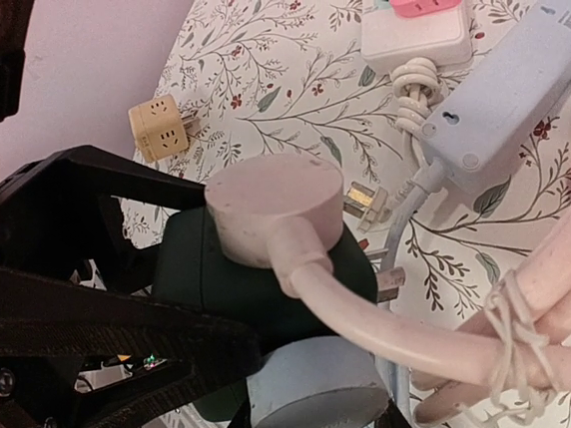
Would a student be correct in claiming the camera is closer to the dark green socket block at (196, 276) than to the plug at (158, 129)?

Yes

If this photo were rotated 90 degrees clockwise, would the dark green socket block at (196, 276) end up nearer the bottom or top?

Top

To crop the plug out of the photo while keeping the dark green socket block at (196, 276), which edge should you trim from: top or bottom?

Top

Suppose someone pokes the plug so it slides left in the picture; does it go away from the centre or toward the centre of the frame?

Away from the centre

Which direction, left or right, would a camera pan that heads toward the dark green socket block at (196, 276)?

Left

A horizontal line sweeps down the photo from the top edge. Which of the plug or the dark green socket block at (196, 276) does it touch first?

The plug

